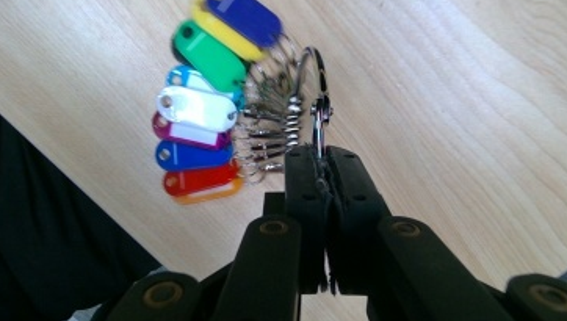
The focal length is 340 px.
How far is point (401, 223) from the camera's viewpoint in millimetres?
75

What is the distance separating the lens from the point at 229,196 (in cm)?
22.8

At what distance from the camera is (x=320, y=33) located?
8.04 inches

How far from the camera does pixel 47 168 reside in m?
0.25

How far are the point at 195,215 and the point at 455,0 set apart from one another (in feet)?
0.69

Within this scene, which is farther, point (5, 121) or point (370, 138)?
point (5, 121)

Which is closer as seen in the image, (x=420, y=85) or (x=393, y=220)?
(x=393, y=220)

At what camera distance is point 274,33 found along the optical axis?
0.644 feet

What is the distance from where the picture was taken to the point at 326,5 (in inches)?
7.89

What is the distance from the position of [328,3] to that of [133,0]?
0.11 meters

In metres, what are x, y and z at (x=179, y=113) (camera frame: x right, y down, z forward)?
(-0.058, -0.026, 0.191)

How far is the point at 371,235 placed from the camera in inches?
3.01

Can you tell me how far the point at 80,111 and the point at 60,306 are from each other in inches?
7.40

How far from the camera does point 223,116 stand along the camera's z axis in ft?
0.63

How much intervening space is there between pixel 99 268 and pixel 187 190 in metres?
0.14

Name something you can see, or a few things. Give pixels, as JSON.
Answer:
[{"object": "key ring", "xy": [315, 104]}]

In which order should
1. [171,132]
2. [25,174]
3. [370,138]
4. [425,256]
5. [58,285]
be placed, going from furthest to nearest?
[58,285]
[25,174]
[370,138]
[171,132]
[425,256]

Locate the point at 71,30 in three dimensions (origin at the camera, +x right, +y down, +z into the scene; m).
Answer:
(-0.125, -0.077, 0.203)
